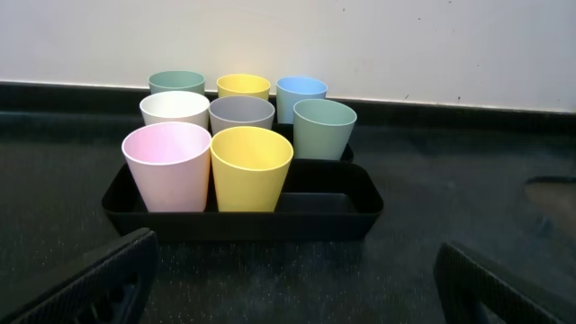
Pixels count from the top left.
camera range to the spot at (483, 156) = 0.495 meters.
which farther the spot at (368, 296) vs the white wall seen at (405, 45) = The white wall seen at (405, 45).
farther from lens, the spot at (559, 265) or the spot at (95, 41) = The spot at (95, 41).
